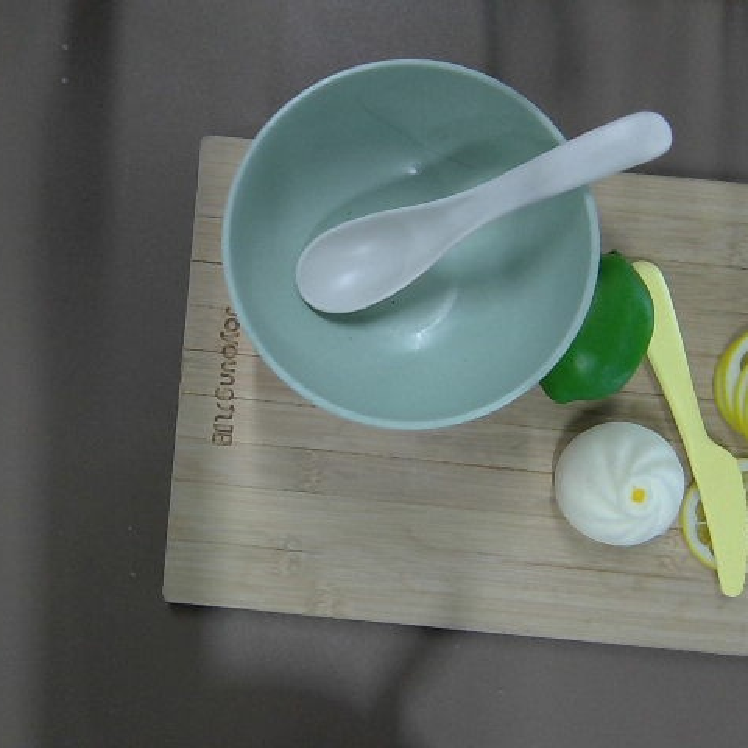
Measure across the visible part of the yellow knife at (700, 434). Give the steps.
Actual span ≈ 16.5 cm
Endpoints: (646, 262), (744, 574)
Span in the image = √((744 - 646)² + (574 - 262)²) = 327 px
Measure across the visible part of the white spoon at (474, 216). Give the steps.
Actual span ≈ 14.8 cm
Endpoints: (298, 288), (671, 138)
Span in the image = √((671 - 298)² + (288 - 138)²) = 402 px
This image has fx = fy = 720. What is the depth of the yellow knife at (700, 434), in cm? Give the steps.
Depth = focal length · actual span / span in the image = 720 · 16.5 / 327 = 36.3 cm
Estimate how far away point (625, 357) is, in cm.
31.6
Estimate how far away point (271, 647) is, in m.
0.384
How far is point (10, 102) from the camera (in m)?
0.378
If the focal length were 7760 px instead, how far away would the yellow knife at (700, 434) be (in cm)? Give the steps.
Depth = focal length · actual span / span in the image = 7760 · 16.5 / 327 = 391.6 cm
